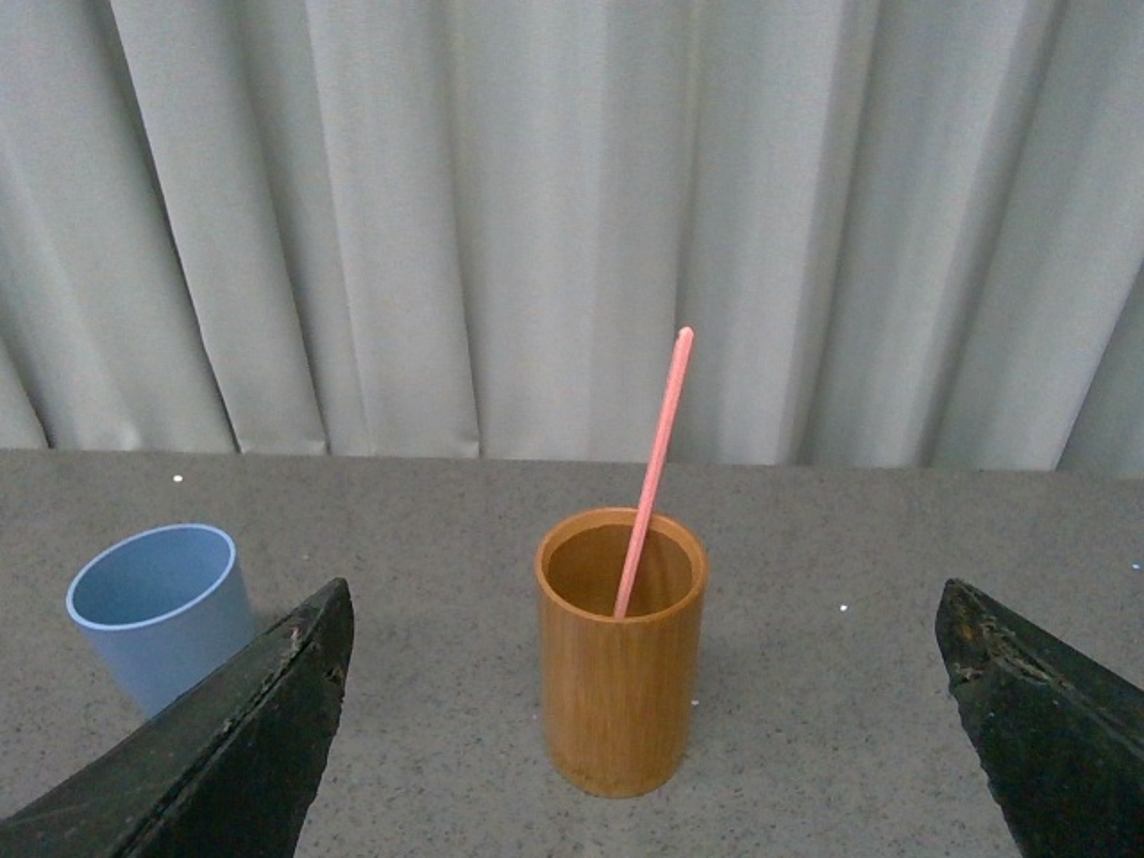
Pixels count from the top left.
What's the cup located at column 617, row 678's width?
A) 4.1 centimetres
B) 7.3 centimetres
B
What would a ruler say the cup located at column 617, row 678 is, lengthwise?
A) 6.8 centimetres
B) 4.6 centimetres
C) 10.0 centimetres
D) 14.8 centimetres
D
